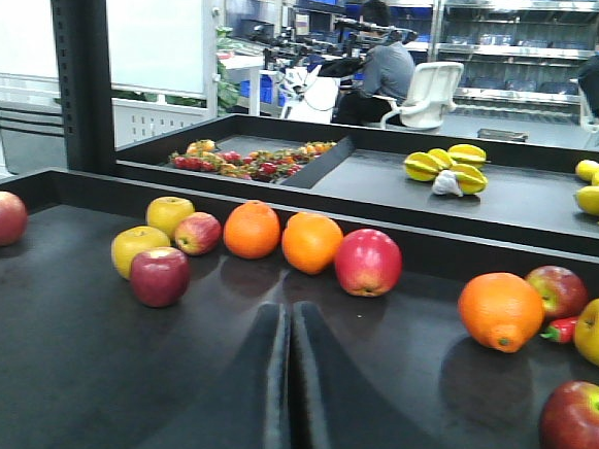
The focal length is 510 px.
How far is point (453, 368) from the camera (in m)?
0.590
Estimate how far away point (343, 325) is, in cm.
66.3
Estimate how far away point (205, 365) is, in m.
0.573
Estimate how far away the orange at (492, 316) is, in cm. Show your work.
Real size ≈ 9.2 cm
Opposite edges: (472, 337), (527, 282)
Apparent size = √((527 − 472)² + (337 − 282)²) = 78 px
Depth = focal length × real size ÷ apparent size = 510 × 9.2 ÷ 78 = 60.2 cm
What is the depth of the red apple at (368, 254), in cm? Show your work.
Real size ≈ 9.5 cm
Opposite edges: (368, 229), (368, 296)
Apparent size = 296 − 229 = 67 px
Depth = focal length × real size ÷ apparent size = 510 × 9.5 ÷ 67 = 72.3 cm
